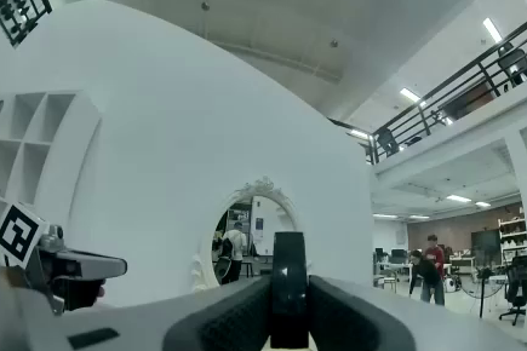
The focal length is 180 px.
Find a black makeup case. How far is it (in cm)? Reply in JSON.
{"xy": [288, 288], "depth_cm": 10.0}
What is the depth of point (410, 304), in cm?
6.2
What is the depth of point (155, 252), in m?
0.728
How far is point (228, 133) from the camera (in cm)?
99.6
